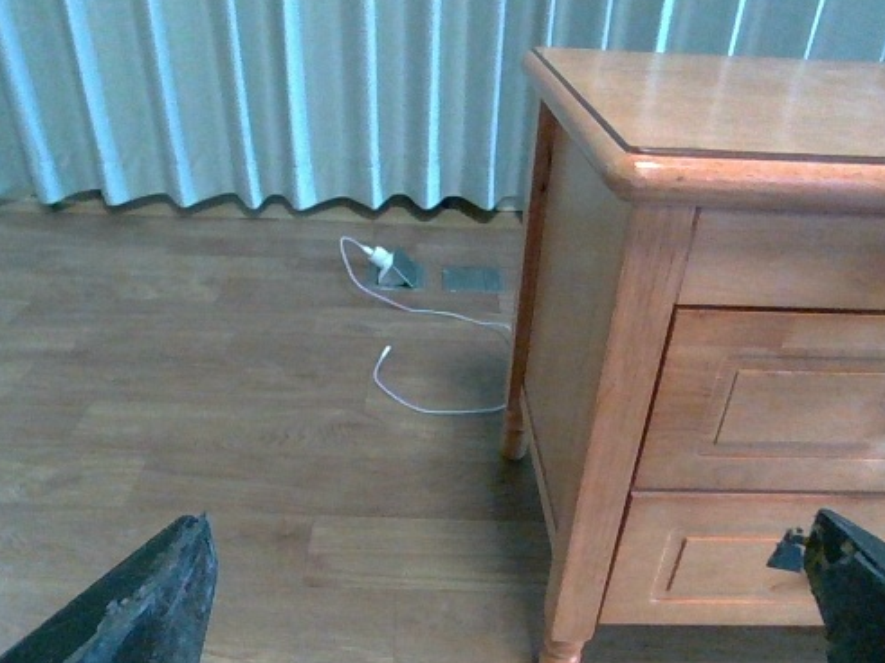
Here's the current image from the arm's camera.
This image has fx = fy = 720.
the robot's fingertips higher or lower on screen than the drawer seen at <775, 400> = lower
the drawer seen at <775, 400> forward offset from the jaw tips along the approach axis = 34 cm
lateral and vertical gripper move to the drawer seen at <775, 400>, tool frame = right 23 cm, down 17 cm
